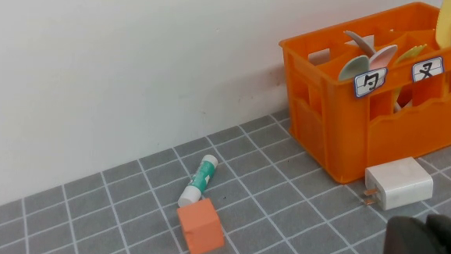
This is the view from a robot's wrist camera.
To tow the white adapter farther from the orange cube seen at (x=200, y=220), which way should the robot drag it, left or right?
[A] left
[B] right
[B]
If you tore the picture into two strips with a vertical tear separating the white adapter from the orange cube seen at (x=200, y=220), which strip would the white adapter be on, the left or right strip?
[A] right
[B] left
[A]
